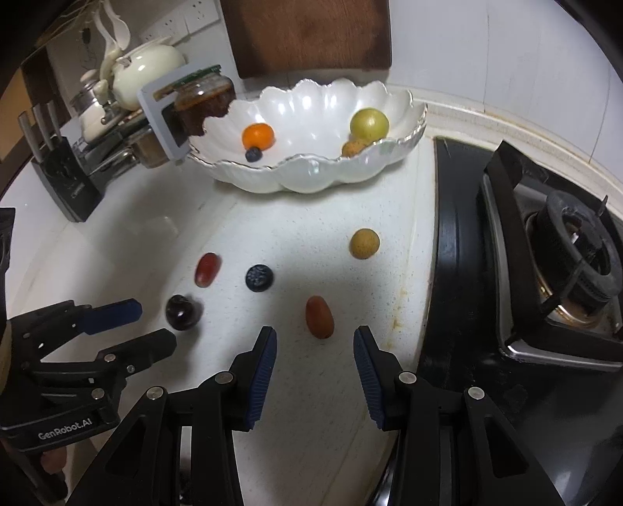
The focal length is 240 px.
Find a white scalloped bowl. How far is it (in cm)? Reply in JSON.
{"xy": [308, 116], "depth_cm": 32.6}
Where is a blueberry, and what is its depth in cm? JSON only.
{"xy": [258, 278], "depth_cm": 17.4}
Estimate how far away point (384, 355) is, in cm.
9.2
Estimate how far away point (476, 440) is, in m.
0.04
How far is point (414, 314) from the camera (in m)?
0.15
